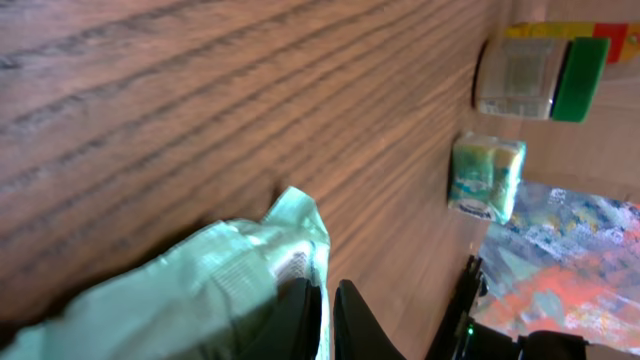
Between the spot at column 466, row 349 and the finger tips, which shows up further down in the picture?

The spot at column 466, row 349.

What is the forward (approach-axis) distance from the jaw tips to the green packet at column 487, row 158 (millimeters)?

About 169 mm.

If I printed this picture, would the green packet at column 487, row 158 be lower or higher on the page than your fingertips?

Higher.

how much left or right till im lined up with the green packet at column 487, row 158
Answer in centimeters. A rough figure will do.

13 cm to the right.

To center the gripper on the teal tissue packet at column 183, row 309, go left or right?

Left.

